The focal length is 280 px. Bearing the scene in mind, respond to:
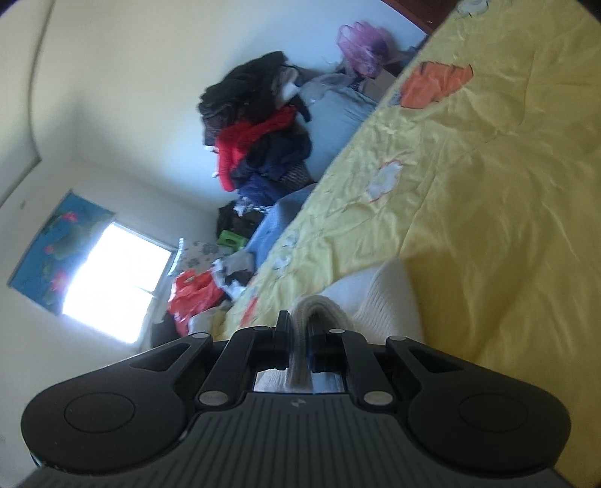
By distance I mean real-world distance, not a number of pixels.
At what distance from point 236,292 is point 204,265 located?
1.40 meters

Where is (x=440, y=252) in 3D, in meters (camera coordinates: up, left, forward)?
(0.000, -0.108, 0.194)

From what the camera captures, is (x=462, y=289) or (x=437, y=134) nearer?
(x=462, y=289)

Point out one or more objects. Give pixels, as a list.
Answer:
- bright window [112,278]

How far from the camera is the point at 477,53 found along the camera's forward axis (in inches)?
7.96

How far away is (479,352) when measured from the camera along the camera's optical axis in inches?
5.18

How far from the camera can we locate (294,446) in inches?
1.70

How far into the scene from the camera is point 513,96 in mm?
150

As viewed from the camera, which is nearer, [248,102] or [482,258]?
[482,258]

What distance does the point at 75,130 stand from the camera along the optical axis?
6.894 feet

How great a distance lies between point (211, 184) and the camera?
2.60m

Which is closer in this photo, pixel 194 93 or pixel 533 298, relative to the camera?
pixel 533 298

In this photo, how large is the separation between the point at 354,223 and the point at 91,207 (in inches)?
115.29

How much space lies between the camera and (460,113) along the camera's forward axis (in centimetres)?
21.7

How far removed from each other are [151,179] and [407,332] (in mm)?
3059

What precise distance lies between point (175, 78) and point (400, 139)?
2.20 meters

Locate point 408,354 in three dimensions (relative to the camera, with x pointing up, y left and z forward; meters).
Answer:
(-0.031, -0.034, 0.077)

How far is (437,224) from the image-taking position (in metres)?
0.21
